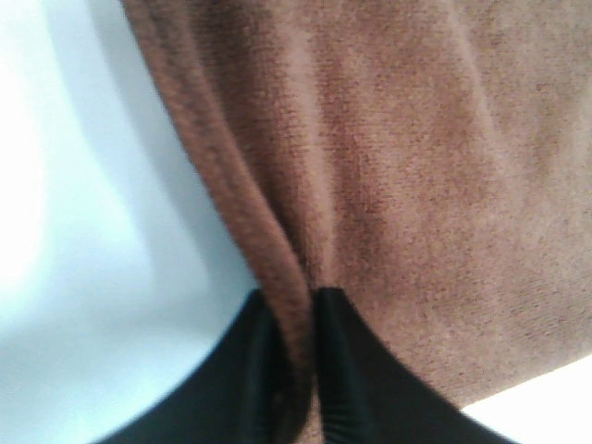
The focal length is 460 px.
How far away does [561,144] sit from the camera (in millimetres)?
165

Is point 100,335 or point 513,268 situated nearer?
point 100,335

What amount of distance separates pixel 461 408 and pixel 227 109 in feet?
0.40

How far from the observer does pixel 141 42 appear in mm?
104

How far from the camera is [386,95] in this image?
0.14 meters

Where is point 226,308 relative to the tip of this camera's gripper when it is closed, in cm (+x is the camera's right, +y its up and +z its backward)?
(-1.8, 0.3, -0.3)

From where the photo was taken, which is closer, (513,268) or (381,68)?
(381,68)

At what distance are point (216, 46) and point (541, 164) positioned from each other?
11.9 centimetres

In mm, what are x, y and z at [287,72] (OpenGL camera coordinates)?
(-2, 34, -119)

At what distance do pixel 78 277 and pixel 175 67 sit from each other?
0.178 ft

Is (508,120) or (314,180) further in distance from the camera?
(508,120)

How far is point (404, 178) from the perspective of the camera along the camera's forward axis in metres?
0.14

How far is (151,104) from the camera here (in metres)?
0.11

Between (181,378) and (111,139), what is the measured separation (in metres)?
0.06

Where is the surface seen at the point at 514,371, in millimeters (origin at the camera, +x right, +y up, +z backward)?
(77, -59, -160)

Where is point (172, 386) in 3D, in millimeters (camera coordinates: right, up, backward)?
(-32, -48, -121)

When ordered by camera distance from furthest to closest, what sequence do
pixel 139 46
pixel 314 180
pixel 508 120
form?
pixel 508 120 > pixel 314 180 > pixel 139 46

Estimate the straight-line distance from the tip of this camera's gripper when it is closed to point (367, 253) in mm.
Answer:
31

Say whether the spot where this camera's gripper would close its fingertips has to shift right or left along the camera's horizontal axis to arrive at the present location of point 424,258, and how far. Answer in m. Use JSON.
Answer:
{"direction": "right", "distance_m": 0.041}

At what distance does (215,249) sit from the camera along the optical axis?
12.1 centimetres

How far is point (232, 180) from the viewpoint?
112 millimetres

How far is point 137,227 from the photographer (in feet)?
0.37

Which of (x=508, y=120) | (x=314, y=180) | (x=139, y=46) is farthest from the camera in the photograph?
(x=508, y=120)

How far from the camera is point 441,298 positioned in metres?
0.15

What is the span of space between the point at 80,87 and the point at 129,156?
0.061 feet

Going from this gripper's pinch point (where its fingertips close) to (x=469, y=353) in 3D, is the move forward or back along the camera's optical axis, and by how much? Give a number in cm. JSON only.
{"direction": "forward", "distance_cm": 3.0}

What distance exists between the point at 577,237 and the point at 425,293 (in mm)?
71
